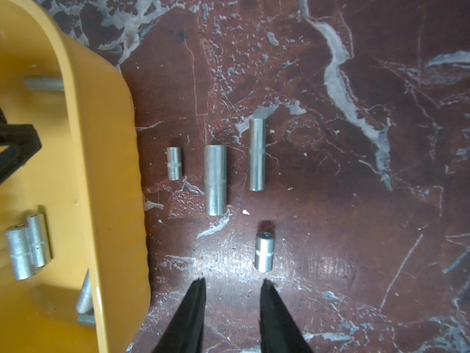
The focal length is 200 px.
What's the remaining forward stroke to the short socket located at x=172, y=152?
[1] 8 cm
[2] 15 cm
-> 1
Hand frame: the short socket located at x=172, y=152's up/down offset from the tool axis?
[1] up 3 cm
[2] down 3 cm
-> 1
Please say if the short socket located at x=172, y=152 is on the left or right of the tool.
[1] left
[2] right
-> 1
